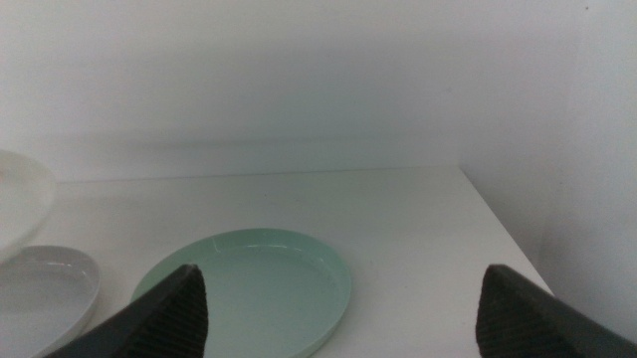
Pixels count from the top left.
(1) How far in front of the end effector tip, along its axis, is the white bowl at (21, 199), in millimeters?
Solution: The white bowl at (21, 199): 309 millimeters.
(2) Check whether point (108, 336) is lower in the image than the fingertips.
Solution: Yes.
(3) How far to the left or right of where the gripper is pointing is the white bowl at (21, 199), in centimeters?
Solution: 30.1 centimeters to the left to line up with the white bowl at (21, 199).
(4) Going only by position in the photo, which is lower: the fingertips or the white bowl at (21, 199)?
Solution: In the photo, the fingertips appear lower than the white bowl at (21, 199).
